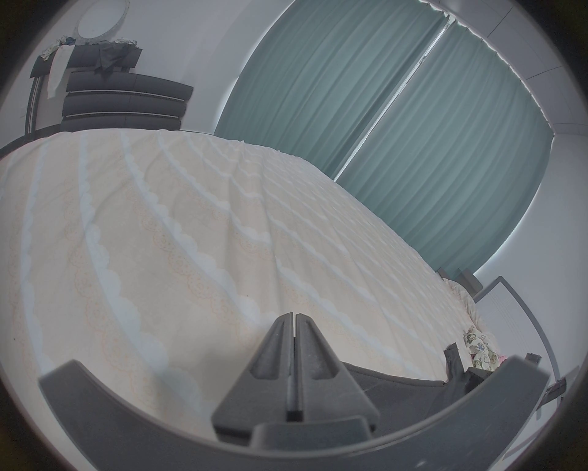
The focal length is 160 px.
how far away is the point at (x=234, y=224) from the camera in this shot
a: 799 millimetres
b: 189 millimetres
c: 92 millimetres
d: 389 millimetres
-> b
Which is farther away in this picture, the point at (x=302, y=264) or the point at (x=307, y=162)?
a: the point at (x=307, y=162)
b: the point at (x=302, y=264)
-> a
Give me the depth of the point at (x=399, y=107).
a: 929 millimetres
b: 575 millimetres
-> a
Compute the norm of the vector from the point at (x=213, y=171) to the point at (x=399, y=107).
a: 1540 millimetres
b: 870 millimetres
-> a
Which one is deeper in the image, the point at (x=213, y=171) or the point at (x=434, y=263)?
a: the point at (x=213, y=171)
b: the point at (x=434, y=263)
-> b
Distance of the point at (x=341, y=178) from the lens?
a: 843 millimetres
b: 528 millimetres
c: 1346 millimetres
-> c
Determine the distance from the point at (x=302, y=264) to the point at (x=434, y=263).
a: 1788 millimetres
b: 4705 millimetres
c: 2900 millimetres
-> a
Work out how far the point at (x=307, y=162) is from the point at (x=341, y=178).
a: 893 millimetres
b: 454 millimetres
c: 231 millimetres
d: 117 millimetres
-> b
